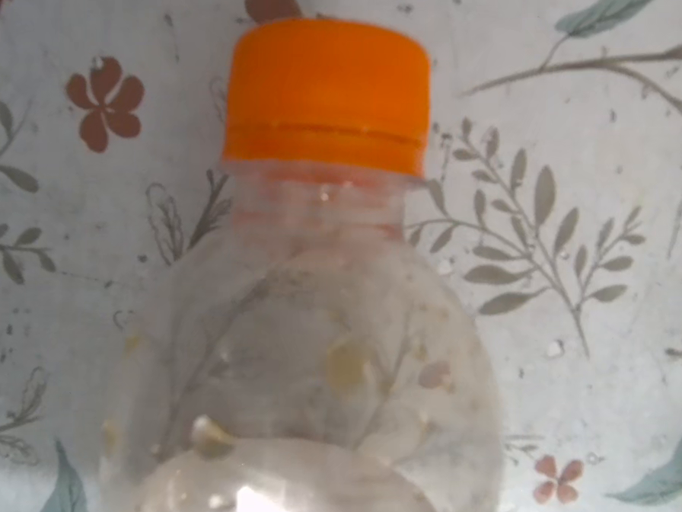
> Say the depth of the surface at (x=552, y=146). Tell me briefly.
Measured from the camera, the surface at (x=552, y=146) is 11.8cm away.
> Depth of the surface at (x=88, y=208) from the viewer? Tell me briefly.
The estimated depth of the surface at (x=88, y=208) from the camera is 10.5cm.
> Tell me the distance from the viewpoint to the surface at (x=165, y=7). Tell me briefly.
The surface at (x=165, y=7) lies at roughly 10.4cm from the camera.
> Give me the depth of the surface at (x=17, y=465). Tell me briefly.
The range from the camera to the surface at (x=17, y=465) is 10.8cm.
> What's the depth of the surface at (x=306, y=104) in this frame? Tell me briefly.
The distance from the camera to the surface at (x=306, y=104) is 7.8cm.
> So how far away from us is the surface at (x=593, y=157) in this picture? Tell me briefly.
Measured from the camera, the surface at (x=593, y=157) is 12.0cm away.
